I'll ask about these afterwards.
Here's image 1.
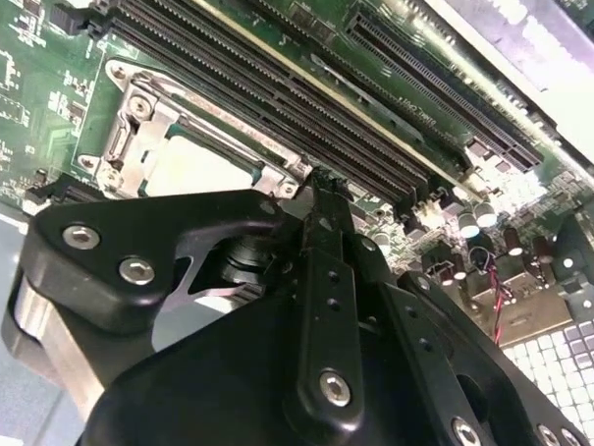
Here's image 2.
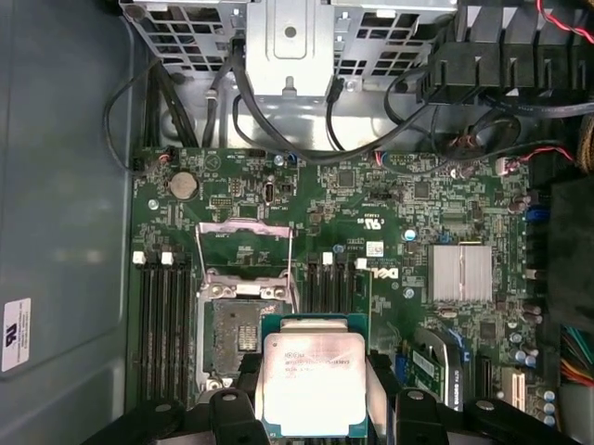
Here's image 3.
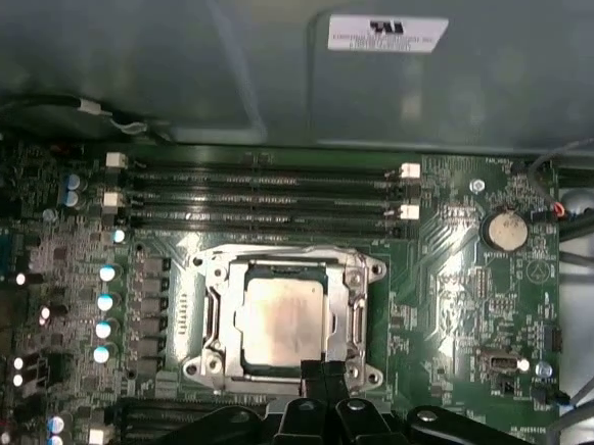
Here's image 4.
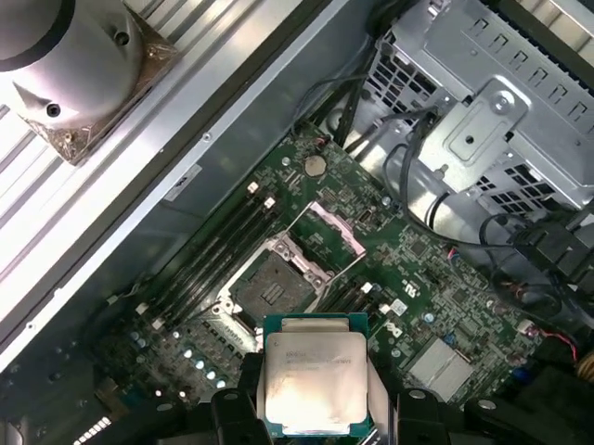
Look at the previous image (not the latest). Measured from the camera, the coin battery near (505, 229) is 0.21 metres away.
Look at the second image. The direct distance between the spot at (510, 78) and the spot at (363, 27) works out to 0.09 metres.
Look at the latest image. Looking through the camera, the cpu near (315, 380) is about 0.15 metres away.
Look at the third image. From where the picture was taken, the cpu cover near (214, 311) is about 0.21 metres away.
